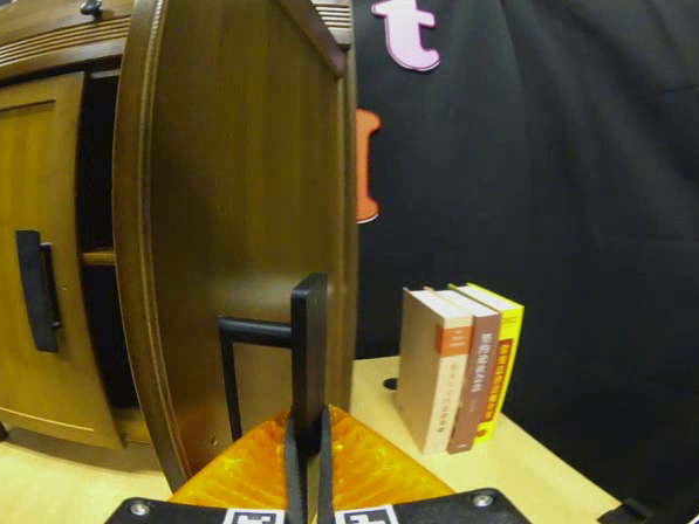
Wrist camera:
Tell me the distance between the camera and the spot at pixel (560,284).
Answer:
about 983 mm
Depth estimate for the spot at pixel (138,195), please.
Answer:
about 104 mm
What's the spatial distance between the spot at pixel (382,38) and the spot at pixel (231,187)?
Answer:
about 1022 mm
Find the distance between the spot at pixel (382,38) and the camera.
Answer:
about 899 mm
How far is the spot at pixel (446,466) from me, looking through this camera?
Answer:
about 517 mm
How far away from the viewer does the spot at pixel (160,66) sit?
Answer:
about 99 mm
